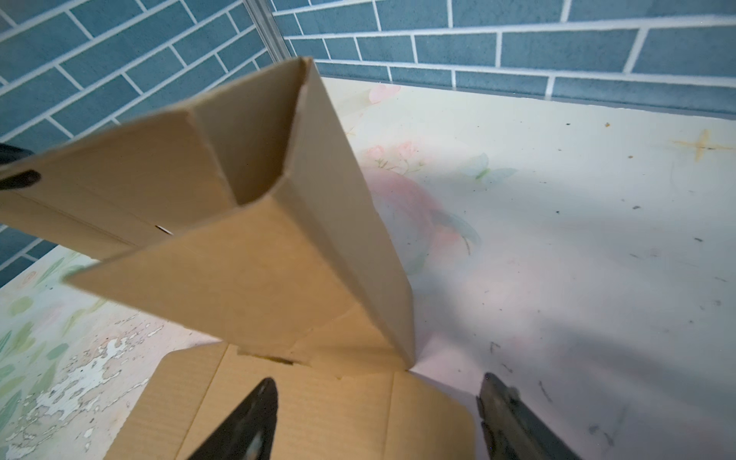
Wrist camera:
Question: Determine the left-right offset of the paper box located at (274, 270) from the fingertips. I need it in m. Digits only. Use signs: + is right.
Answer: -0.027

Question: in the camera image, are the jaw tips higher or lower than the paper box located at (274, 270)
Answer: lower

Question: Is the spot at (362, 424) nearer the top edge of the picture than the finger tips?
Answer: no

